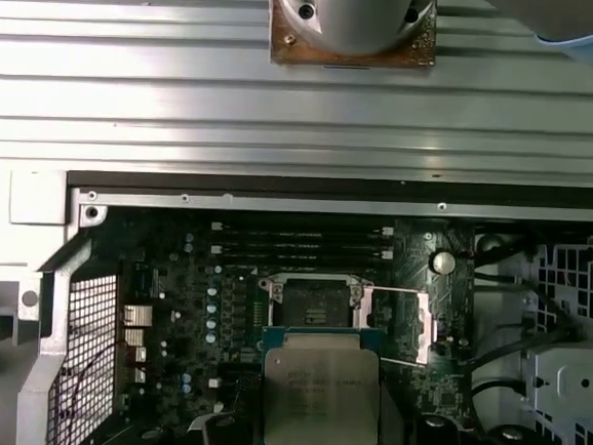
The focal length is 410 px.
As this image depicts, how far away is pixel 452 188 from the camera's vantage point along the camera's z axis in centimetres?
21.8

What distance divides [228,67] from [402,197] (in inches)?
10.04

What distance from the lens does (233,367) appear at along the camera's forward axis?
0.356 m

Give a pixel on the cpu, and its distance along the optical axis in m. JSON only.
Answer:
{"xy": [322, 397], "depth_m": 0.149}

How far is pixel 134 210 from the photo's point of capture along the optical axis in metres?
0.228

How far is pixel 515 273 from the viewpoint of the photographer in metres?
0.382

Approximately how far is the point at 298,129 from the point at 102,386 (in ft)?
0.899

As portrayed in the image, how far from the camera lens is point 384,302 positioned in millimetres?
363

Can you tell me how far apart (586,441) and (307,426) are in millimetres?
270

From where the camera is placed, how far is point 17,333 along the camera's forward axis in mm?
335

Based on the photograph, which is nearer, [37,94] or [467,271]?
[467,271]

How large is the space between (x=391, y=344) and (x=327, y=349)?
0.759ft

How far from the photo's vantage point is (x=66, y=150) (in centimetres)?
38.9

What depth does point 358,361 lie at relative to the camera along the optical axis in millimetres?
150

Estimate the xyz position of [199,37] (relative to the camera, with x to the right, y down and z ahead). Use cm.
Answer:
(-9.4, -17.9, 39.6)

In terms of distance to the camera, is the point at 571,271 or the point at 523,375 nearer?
the point at 571,271

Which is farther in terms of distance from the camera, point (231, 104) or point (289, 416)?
point (231, 104)

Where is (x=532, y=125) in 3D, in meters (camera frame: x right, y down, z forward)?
(0.232, -0.095, 0.398)
